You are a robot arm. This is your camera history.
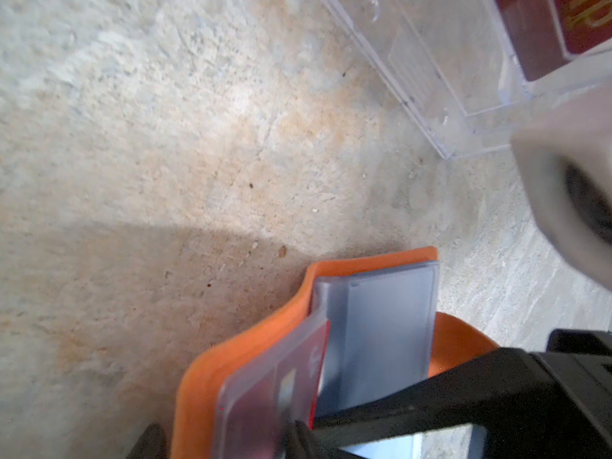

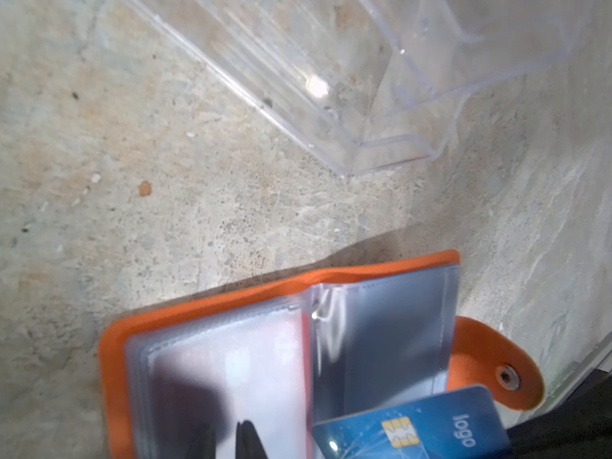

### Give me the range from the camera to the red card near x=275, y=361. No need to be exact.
around 114 millimetres

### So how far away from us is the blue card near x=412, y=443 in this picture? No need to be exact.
around 124 millimetres

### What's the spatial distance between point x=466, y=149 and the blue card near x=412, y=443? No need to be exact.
around 131 millimetres

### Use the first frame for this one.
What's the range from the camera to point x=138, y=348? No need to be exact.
around 79 millimetres

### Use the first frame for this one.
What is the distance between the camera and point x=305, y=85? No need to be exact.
around 110 millimetres

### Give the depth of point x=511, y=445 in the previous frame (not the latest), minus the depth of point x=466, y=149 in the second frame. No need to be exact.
-78 millimetres

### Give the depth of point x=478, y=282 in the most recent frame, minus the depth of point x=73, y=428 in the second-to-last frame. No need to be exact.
153 millimetres

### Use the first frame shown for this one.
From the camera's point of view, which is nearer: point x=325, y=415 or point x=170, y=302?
point x=170, y=302

